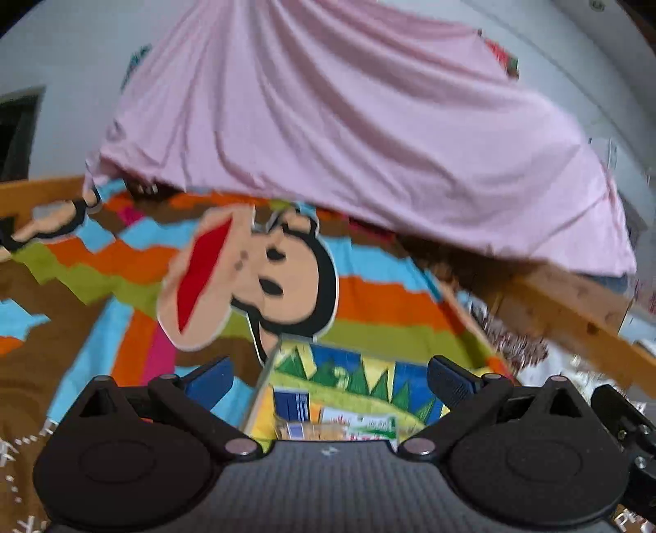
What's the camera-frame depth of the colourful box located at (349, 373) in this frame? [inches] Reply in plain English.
The colourful box located at (349, 373) appears at a camera distance of 16.6 inches.
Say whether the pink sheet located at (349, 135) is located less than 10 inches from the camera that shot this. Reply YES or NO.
NO
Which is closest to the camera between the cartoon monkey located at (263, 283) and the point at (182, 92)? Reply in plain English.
Weighing the cartoon monkey located at (263, 283) against the point at (182, 92) for camera distance, the nearer is the cartoon monkey located at (263, 283).
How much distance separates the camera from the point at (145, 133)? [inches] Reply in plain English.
In this image, the depth of the point at (145, 133) is roughly 22.9 inches.
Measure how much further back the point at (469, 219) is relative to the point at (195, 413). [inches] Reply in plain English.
Along the viewing axis, the point at (469, 219) lies beyond the point at (195, 413) by 22.6 inches.
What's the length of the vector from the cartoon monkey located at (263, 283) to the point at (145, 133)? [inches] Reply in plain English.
The vector from the cartoon monkey located at (263, 283) to the point at (145, 133) has a length of 20.4 inches.
